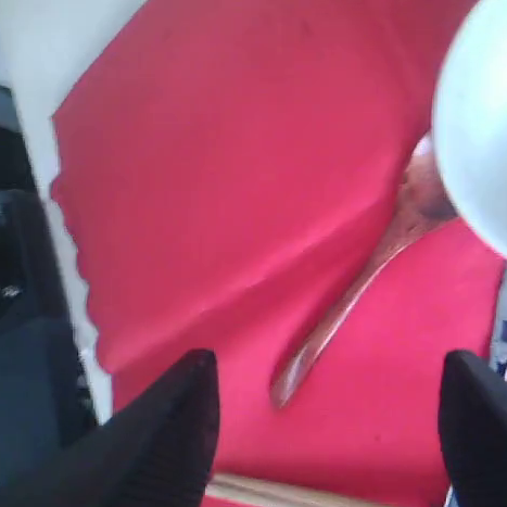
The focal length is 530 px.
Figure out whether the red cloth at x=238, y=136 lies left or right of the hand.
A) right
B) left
B
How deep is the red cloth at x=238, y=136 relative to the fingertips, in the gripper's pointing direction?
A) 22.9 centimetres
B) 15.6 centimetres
A
